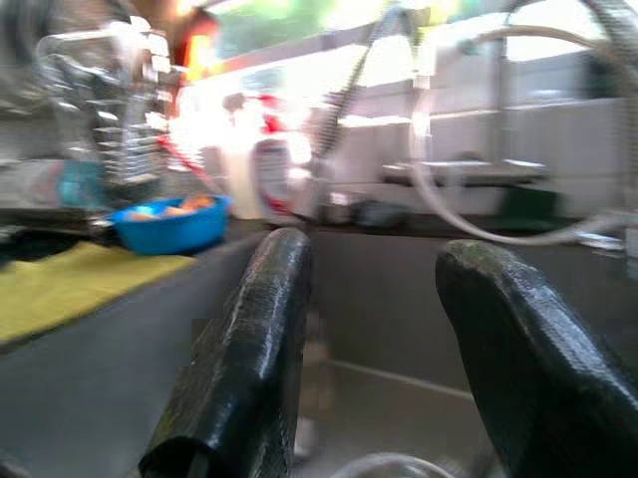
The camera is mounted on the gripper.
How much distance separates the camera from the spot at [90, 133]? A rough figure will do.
604 millimeters

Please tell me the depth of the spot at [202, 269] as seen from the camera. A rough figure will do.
499 millimeters

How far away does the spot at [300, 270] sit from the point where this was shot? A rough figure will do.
83 millimeters

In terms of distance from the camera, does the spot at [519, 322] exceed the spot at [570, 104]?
no

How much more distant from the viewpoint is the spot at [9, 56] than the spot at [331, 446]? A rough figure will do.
123 millimeters

